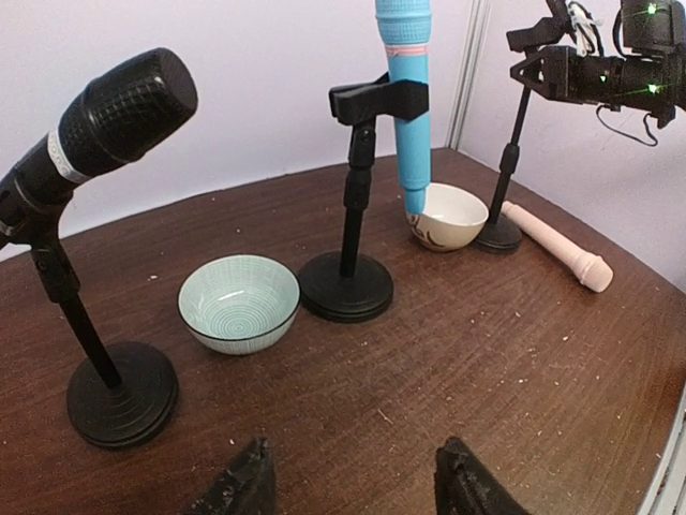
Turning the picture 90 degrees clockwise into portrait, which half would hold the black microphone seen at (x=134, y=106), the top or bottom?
Top.
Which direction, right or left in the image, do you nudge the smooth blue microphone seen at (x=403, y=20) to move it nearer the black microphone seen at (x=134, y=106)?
Left.
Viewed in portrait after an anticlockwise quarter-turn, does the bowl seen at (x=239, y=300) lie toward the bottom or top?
Bottom.
